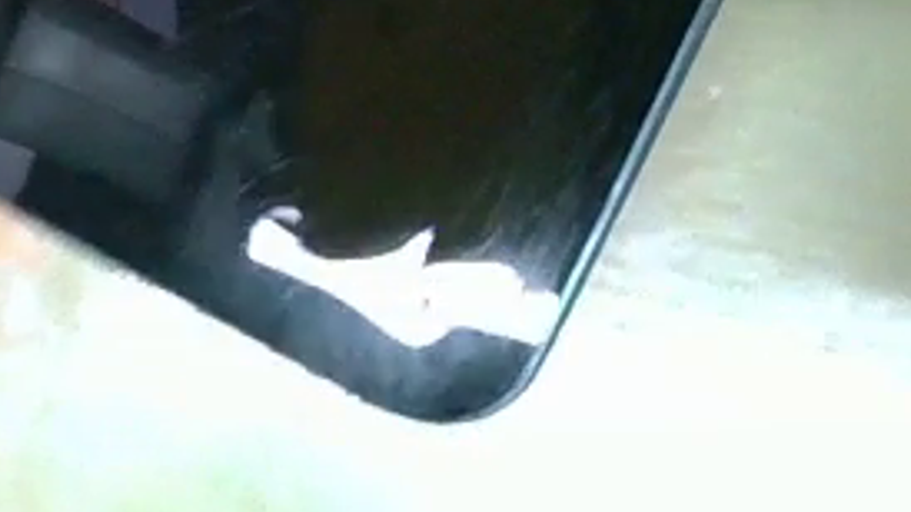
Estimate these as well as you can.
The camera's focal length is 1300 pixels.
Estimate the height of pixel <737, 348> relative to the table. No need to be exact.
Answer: 0.00 meters
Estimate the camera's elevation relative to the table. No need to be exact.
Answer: 0.11 meters
